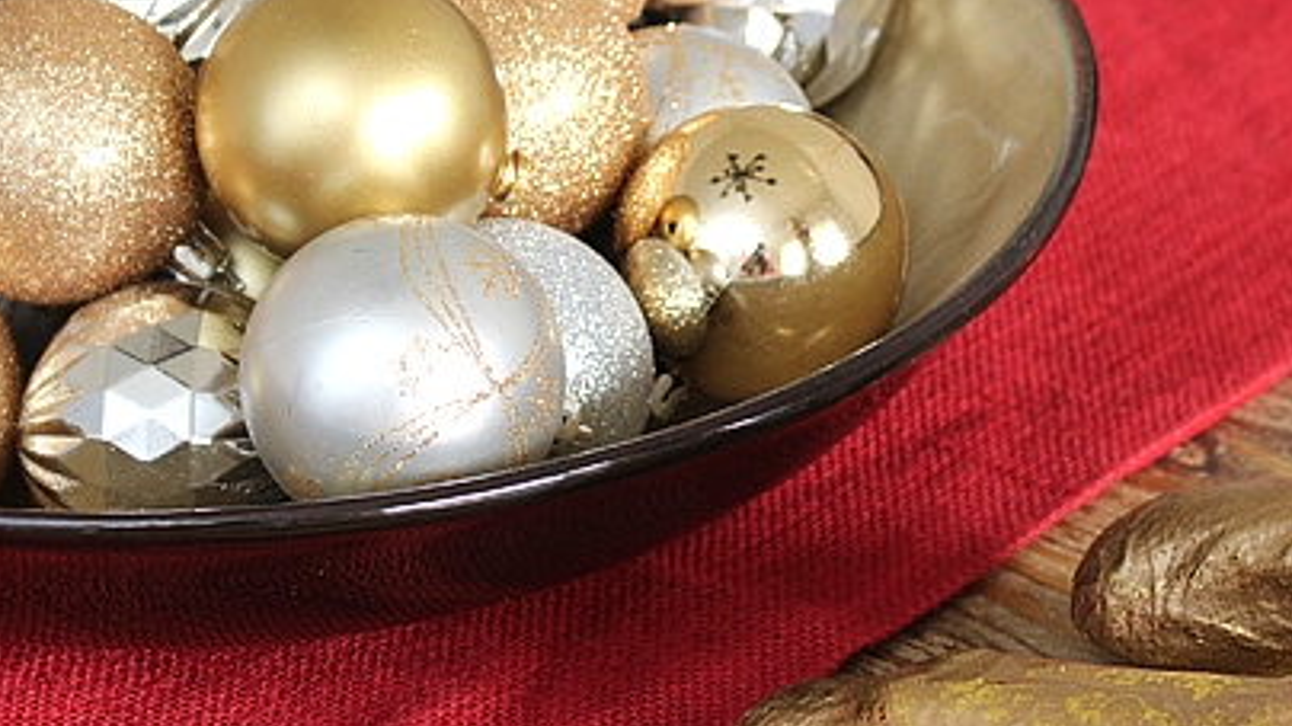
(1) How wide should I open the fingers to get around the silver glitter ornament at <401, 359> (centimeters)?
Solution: 6
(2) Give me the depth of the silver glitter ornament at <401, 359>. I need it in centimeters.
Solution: 72
